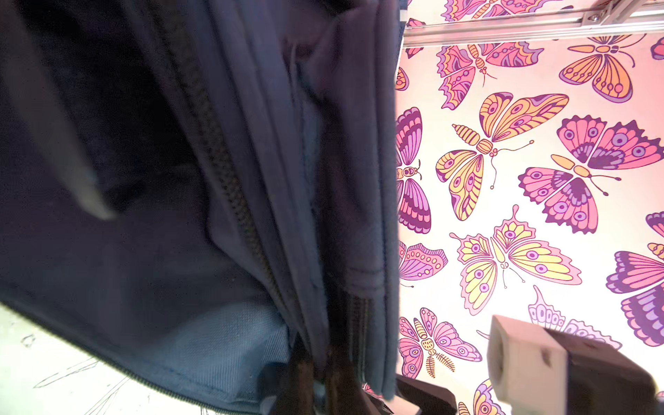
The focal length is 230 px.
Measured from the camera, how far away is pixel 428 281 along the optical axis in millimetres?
665

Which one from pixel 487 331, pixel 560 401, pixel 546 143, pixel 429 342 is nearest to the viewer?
pixel 560 401

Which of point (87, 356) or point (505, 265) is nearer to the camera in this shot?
point (87, 356)

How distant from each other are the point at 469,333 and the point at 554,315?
181mm

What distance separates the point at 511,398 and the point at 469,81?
692mm

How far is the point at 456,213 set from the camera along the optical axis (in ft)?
2.085

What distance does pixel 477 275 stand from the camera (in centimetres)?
62.1

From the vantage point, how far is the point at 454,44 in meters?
0.621

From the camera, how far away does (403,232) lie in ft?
2.257

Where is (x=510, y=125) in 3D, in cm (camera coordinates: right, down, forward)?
(43.0, -18.6, 58.7)

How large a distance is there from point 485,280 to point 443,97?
45.8cm

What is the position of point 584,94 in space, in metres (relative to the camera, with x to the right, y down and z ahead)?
(0.547, -0.230, 0.538)

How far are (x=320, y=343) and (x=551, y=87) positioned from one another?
0.755 meters

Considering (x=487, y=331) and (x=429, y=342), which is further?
(x=429, y=342)

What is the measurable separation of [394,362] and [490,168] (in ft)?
2.144

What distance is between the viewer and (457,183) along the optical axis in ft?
2.077

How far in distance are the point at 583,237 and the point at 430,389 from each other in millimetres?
612

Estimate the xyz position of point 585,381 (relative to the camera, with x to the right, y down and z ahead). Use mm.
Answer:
(95, 61, 95)

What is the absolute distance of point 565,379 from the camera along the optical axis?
97 millimetres

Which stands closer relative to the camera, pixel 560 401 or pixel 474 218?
pixel 560 401

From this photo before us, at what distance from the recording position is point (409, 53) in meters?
0.669

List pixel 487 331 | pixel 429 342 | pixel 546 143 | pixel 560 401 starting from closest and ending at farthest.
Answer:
1. pixel 560 401
2. pixel 546 143
3. pixel 487 331
4. pixel 429 342

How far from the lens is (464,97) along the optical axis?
62.2 cm
